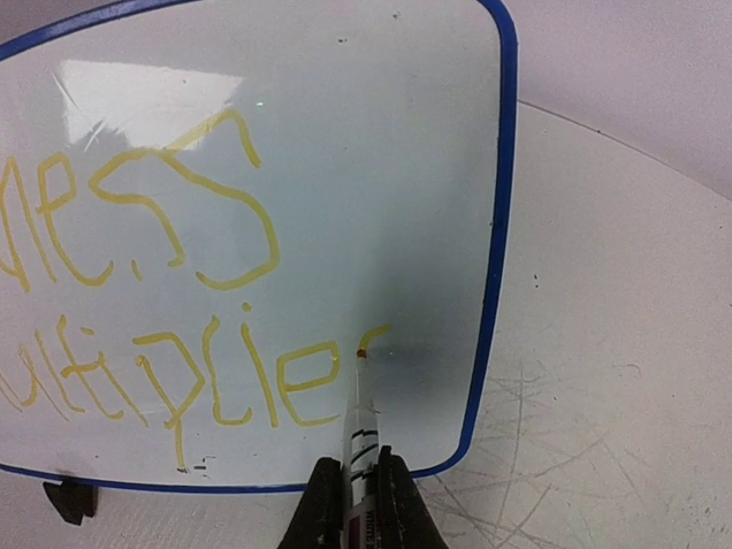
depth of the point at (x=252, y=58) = 91mm
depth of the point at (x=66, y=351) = 125mm
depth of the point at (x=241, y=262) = 118mm
